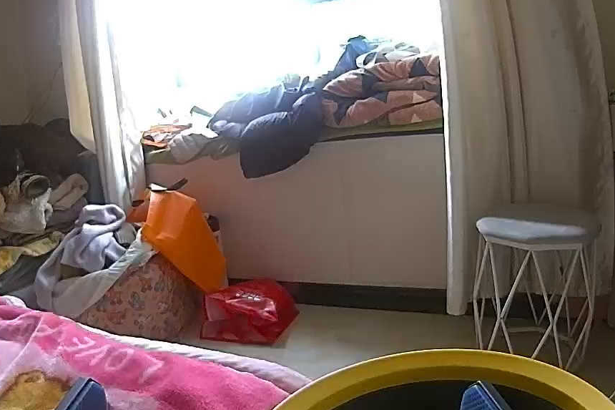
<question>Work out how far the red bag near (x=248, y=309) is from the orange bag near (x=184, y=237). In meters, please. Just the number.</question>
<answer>0.35</answer>
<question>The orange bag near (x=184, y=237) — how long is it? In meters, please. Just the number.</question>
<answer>0.40</answer>
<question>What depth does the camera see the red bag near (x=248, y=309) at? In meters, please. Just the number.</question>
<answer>1.56</answer>
